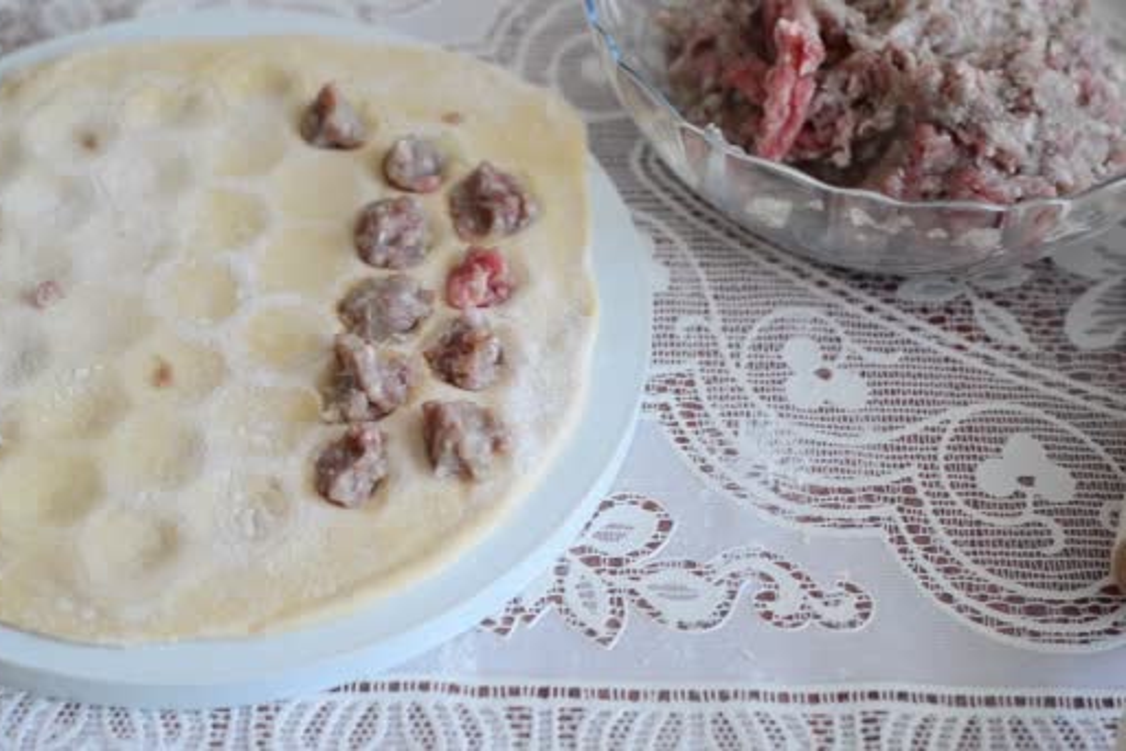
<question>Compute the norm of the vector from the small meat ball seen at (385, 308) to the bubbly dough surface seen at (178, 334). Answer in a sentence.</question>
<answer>That's roughly 5.8 cm.</answer>
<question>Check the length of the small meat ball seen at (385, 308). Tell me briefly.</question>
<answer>around 2.7 cm</answer>
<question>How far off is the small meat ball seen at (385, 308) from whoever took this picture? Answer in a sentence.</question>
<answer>It's 60.5 cm away.</answer>
